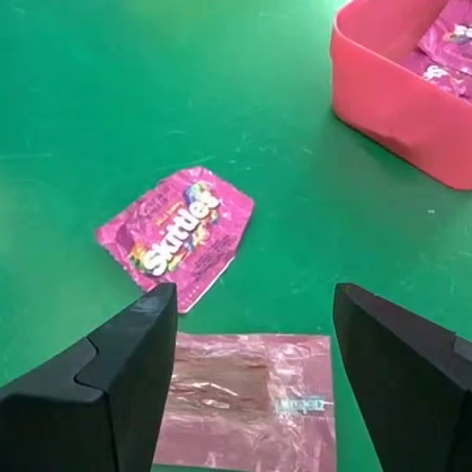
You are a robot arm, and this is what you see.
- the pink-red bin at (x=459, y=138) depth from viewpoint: 8.7 inches.
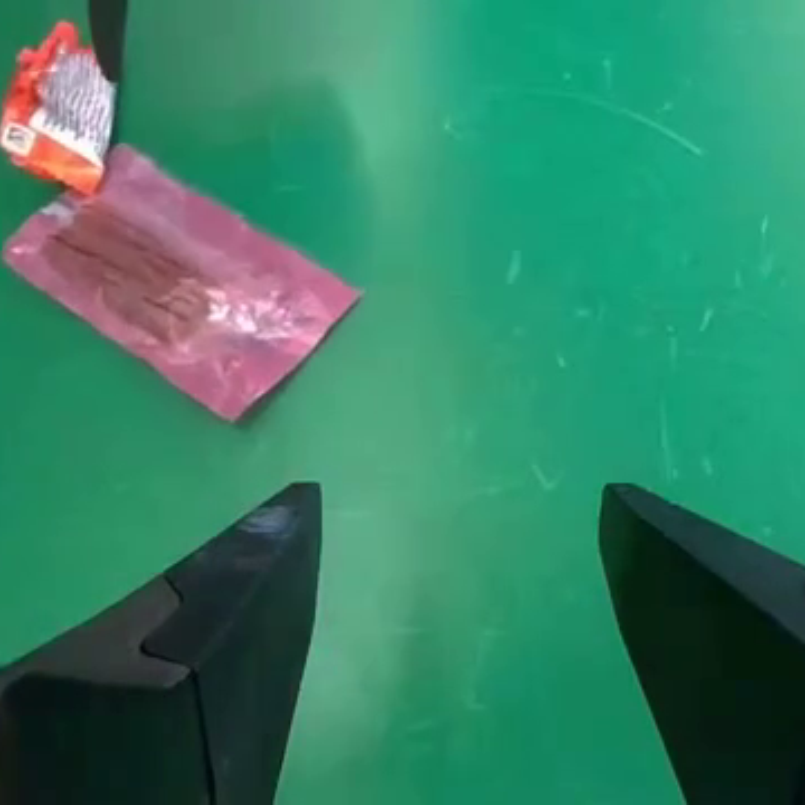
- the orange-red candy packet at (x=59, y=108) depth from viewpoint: 9.7 inches.
